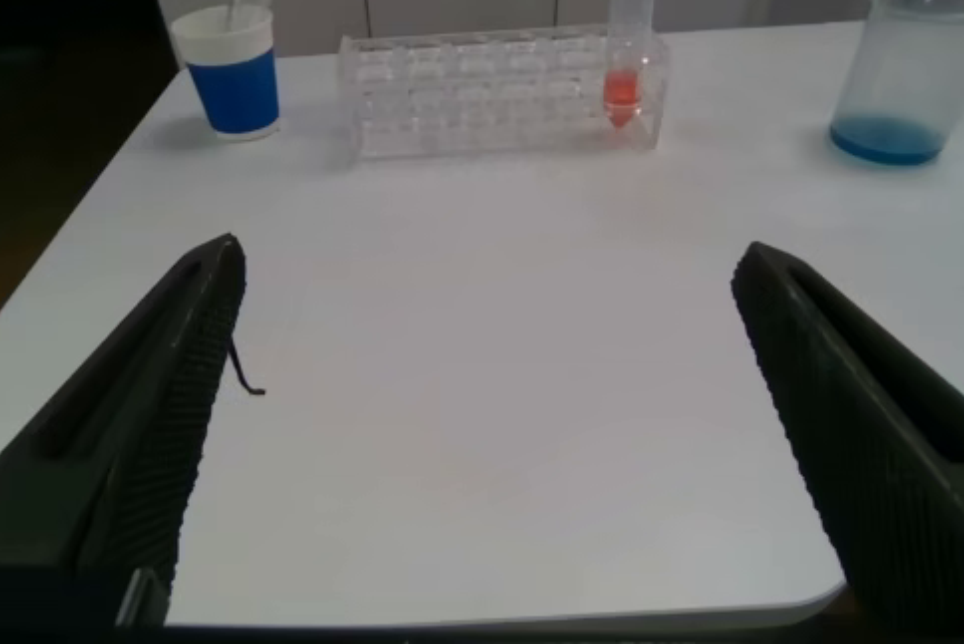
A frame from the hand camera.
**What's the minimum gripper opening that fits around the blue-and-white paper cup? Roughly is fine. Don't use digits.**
six centimetres

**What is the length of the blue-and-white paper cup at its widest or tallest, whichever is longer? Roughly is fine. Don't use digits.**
eleven centimetres

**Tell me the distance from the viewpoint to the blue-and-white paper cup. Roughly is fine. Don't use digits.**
forty-nine centimetres

